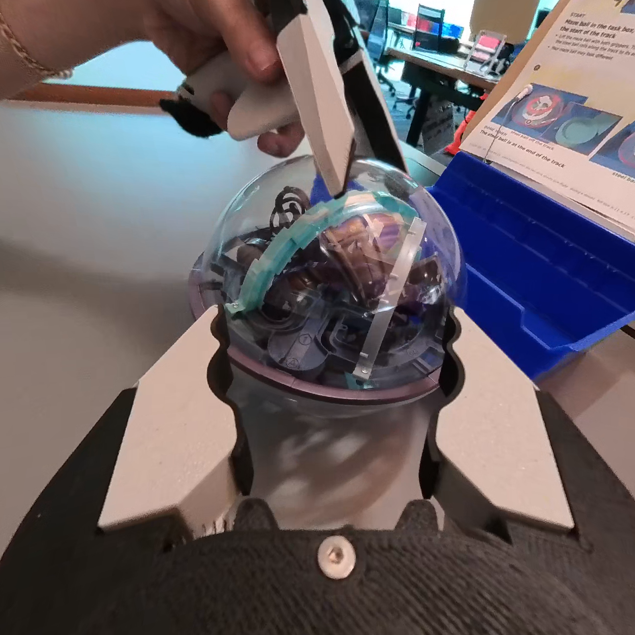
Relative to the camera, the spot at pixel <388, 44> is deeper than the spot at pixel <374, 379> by 462.2 cm.
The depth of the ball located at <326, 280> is 13.5 cm.
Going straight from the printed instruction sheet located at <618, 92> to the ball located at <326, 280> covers 42.0 cm.
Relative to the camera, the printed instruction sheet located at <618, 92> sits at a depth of 32.5 cm.
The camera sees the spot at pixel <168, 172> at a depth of 46.8 cm.
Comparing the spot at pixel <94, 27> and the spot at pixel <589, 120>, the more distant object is the spot at pixel <589, 120>.
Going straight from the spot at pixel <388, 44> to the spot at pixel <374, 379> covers 613.1 cm.
